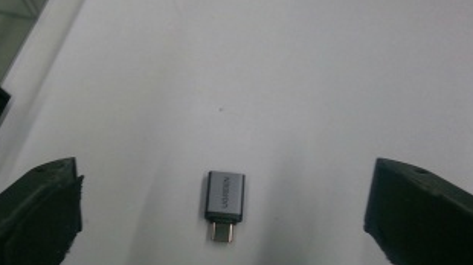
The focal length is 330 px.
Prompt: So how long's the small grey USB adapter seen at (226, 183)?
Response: 26 millimeters

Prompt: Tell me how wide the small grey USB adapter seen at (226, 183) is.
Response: 14 millimeters

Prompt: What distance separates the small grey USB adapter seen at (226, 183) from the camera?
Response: 129 millimeters

